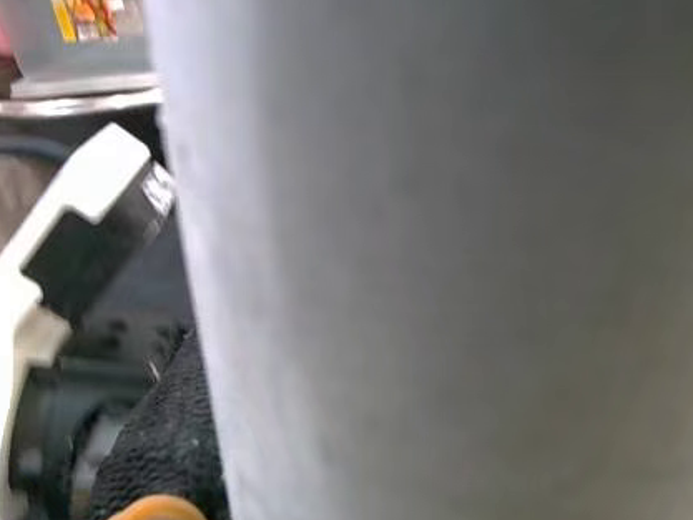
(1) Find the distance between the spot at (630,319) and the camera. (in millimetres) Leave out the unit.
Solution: 47
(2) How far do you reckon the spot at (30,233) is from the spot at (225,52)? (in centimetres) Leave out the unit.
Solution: 13.2
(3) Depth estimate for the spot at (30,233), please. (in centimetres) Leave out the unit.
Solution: 16.0
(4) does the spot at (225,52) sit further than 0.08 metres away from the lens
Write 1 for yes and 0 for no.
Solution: 0
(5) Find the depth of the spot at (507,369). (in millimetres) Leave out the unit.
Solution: 49
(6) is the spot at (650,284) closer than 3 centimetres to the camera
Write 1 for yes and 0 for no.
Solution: 0
